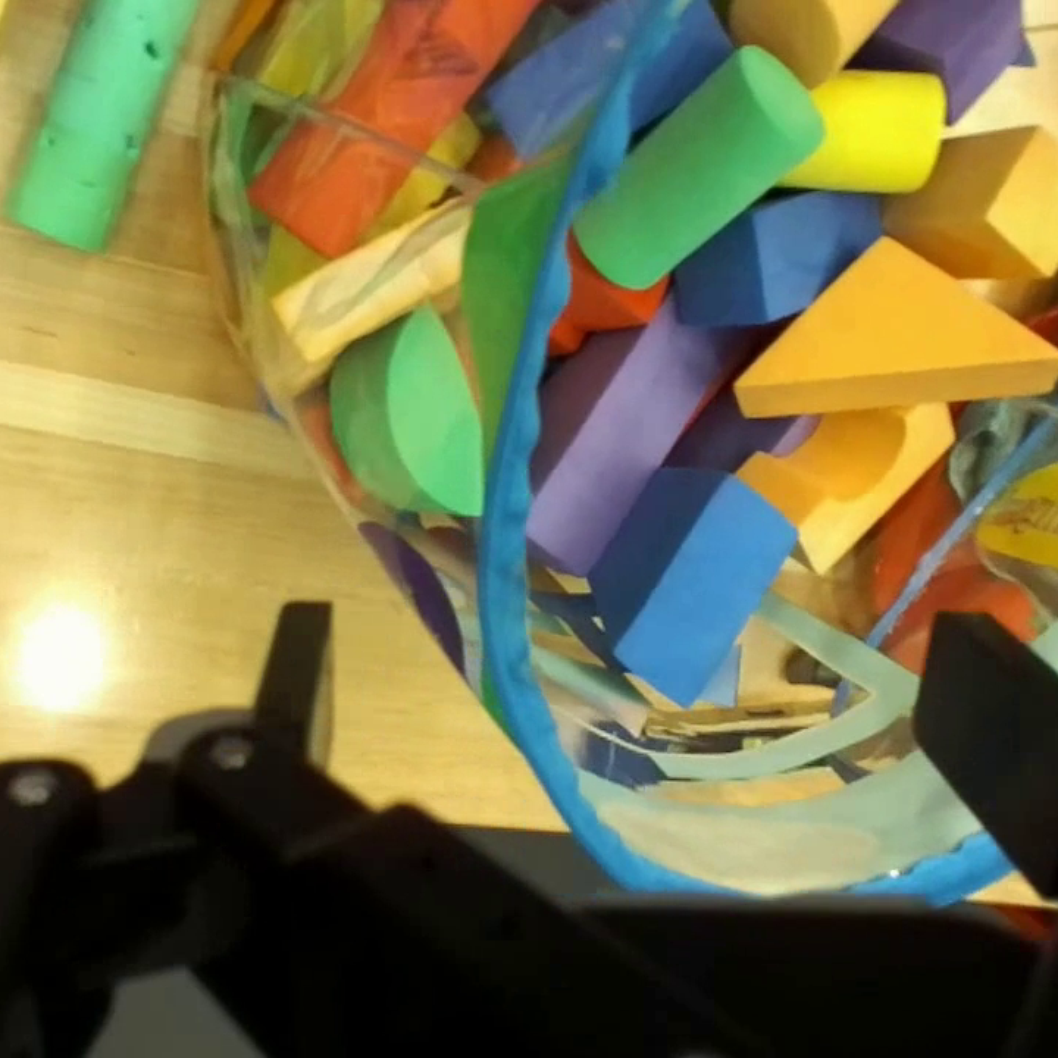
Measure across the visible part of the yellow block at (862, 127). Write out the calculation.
Actual size ≈ 3.7 cm
Endpoints: (859, 191), (866, 71)
Size in pixels = sqrt((866 - 859)^2 + (191 - 71)^2) = 120 px
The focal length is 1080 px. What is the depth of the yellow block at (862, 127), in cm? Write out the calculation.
Depth = focal length * actual size / size in pixels = 1080 * 3.7 / 120 = 33.3 cm
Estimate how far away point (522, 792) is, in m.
0.593
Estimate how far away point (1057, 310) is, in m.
0.556
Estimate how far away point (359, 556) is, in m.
0.509
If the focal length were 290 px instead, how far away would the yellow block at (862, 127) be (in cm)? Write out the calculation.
Depth = focal length * actual size / size in pixels = 290 * 3.7 / 120 = 8.9 cm
